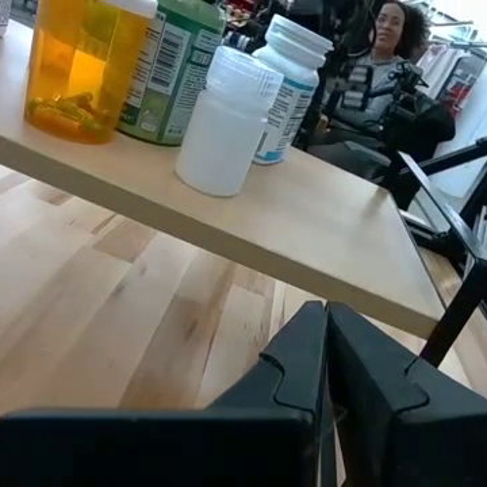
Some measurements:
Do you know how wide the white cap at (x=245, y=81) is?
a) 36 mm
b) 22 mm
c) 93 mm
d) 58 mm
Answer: b) 22 mm
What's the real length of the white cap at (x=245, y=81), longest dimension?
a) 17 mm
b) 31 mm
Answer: b) 31 mm
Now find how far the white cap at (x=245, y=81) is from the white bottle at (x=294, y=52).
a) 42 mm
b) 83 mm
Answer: b) 83 mm
